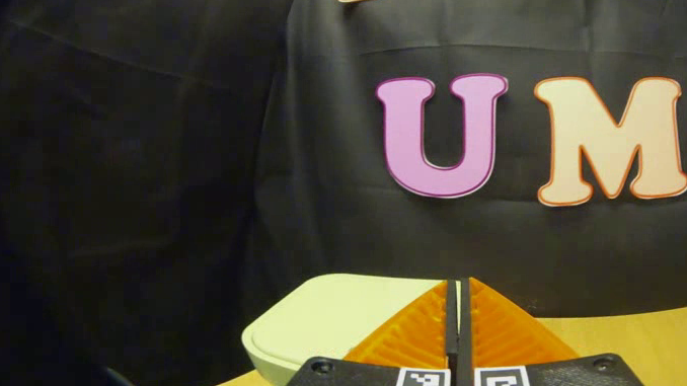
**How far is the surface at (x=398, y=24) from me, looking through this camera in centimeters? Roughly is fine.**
68

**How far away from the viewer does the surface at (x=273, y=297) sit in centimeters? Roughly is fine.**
97

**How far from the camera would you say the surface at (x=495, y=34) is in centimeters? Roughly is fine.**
56

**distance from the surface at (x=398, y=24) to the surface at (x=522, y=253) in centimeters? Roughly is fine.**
68

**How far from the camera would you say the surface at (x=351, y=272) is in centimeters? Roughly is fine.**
88

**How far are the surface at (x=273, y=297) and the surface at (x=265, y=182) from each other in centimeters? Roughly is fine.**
40

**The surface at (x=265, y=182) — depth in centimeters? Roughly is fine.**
91

